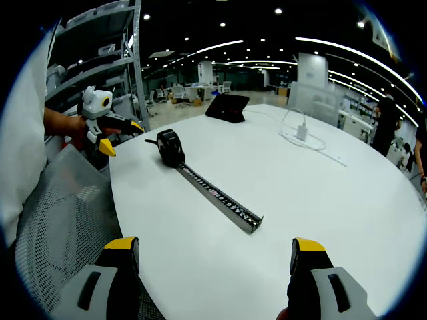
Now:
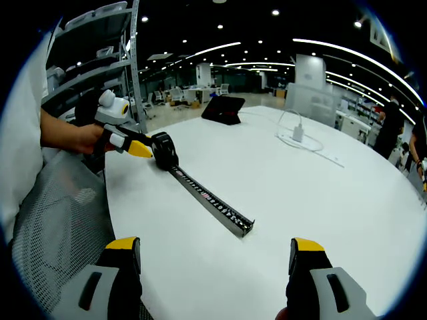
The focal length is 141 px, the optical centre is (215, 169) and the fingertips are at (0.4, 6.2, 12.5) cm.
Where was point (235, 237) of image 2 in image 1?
[243, 234]
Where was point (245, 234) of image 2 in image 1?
[254, 230]
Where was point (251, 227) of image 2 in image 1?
[260, 223]
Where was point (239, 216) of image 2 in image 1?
[248, 212]
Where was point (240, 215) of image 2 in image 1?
[249, 211]
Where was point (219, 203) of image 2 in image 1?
[227, 200]
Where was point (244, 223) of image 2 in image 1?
[253, 220]
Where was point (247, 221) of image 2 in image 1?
[256, 218]
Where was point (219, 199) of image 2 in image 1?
[228, 195]
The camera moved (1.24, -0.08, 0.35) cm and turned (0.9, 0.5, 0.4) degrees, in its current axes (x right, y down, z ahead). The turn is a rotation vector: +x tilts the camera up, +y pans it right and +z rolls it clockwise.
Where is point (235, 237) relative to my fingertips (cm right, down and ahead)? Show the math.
Same point in image 1: (243, 234)
Lens distortion: small
Without the rotation = (243, 234) rotated by (-0.9, -0.5, -0.4) degrees = (242, 236)
Parallax in x = 242 - 235 = 7 px, too small to triangulate
Estimated depth ~ 19.2 cm
Right of the camera ~ 2.9 cm
Down from the camera ~ 10.1 cm
From the fingertips = (right, down, depth) - fingertips = (2.9, 10.1, 19.2) - (0.4, 6.2, 12.5) = (2.5, 3.9, 6.7) cm
Between the fingers? no
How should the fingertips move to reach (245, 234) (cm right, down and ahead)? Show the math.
Same point in image 1: (254, 230)
Lens distortion: small
Without the rotation = (254, 230) rotated by (-0.9, -0.5, -0.4) degrees = (253, 232)
Parallax in x = 253 - 245 = 8 px, too small to triangulate
Estimated depth ~ 18.9 cm
Right of the camera ~ 4.4 cm
Down from the camera ~ 9.5 cm
From the fingertips = (right, down, depth) - fingertips = (4.4, 9.5, 18.9) - (0.4, 6.2, 12.5) = (4.0, 3.3, 6.4) cm
Between the fingers? no
